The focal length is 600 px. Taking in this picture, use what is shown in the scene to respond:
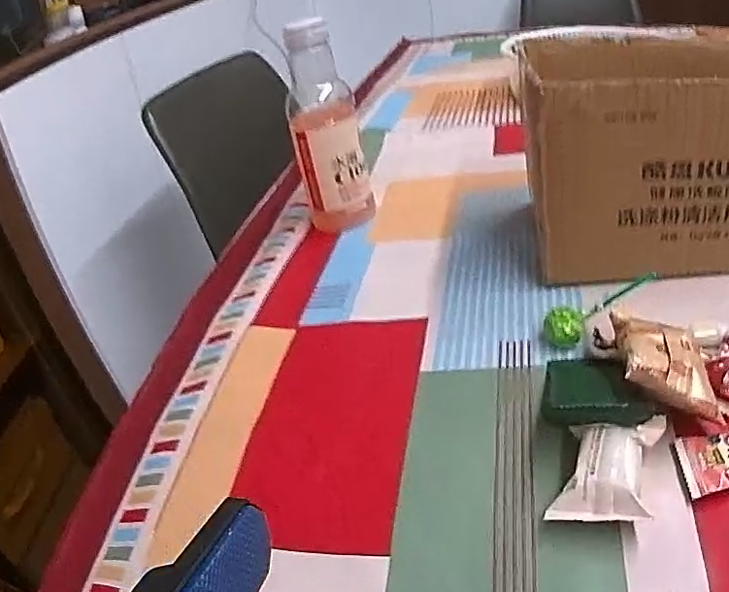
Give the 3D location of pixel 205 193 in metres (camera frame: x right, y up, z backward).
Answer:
(-0.260, 0.163, -0.930)

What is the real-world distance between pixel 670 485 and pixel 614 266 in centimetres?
18.0

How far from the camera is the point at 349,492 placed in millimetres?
306

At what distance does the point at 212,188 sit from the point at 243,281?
476 mm

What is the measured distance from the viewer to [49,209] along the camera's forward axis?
3.090ft

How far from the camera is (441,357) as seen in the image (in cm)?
37.8

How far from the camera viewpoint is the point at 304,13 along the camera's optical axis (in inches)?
78.51

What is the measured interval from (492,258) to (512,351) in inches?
4.52

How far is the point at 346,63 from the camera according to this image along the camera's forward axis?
2202 millimetres

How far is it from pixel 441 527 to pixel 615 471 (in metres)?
0.09

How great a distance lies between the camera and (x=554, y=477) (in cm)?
28.0

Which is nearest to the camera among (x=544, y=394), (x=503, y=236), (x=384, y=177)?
(x=544, y=394)

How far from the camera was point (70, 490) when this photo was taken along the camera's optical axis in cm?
111.3

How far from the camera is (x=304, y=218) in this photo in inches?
23.33

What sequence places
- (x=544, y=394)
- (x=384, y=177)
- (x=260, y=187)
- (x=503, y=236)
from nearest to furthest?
1. (x=544, y=394)
2. (x=503, y=236)
3. (x=384, y=177)
4. (x=260, y=187)

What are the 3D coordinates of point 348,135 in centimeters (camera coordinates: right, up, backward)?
(-1.8, 14.1, -51.9)

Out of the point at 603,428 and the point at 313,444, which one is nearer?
the point at 603,428

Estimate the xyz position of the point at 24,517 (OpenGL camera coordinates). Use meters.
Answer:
(-0.689, -0.398, -0.971)

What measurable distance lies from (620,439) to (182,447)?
0.26 metres

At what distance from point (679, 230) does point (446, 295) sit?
174 mm

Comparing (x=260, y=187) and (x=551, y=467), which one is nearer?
(x=551, y=467)

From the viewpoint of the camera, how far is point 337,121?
0.51 metres

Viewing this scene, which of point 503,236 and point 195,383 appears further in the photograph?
point 503,236
